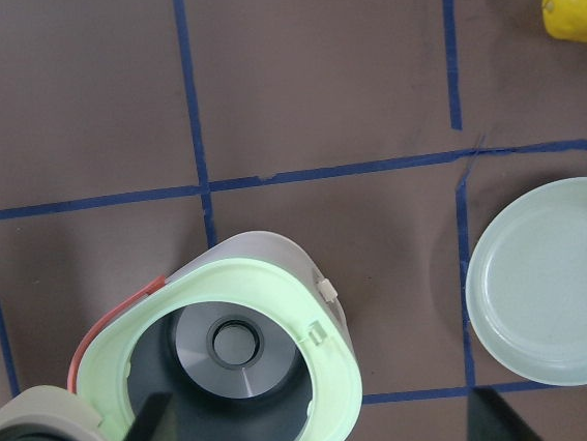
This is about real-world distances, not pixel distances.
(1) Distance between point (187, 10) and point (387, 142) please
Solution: 22.3 cm
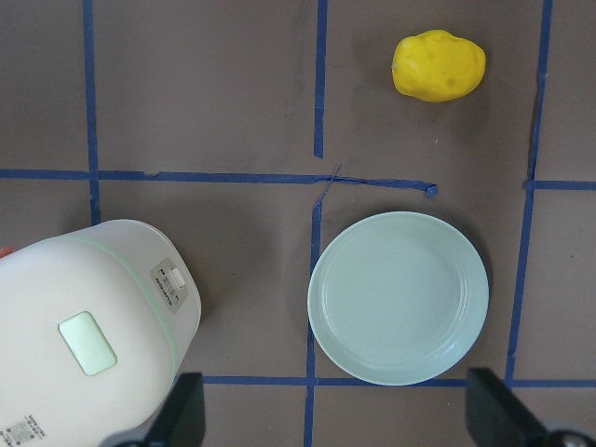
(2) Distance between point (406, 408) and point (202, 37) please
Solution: 48.4 cm
